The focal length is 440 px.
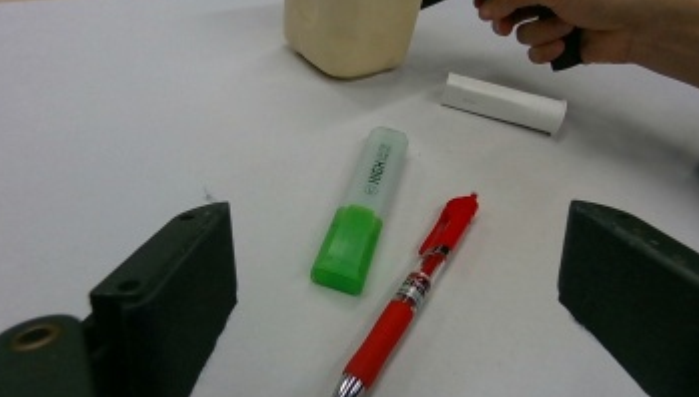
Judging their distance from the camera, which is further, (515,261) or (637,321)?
(515,261)

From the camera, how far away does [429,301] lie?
197 mm

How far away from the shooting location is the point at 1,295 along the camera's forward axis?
0.167 meters

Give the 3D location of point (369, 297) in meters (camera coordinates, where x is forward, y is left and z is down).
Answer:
(0.193, -0.009, 0.044)

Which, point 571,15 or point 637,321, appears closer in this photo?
point 637,321

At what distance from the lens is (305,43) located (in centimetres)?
32.5

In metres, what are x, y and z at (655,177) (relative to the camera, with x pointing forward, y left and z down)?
(0.308, -0.224, -0.015)

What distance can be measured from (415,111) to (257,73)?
12.1 cm

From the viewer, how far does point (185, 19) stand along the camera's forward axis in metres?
0.372

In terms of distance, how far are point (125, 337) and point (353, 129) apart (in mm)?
238

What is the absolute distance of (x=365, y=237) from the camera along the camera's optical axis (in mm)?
203

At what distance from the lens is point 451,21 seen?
482 millimetres

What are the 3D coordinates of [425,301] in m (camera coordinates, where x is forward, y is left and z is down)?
(0.197, -0.035, 0.047)

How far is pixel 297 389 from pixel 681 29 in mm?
315

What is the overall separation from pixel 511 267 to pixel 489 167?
0.280 ft

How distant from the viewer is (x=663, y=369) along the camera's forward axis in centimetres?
7.3

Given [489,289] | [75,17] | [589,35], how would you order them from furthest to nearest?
1. [75,17]
2. [589,35]
3. [489,289]

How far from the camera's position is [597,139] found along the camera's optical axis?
1.101ft

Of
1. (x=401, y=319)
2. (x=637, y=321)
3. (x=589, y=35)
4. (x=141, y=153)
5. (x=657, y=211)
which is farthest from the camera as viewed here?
(x=589, y=35)

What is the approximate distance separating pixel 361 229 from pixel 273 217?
1.83 inches

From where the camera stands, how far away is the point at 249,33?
1.221ft

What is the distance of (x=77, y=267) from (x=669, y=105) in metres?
0.497

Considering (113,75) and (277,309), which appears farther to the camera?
(113,75)
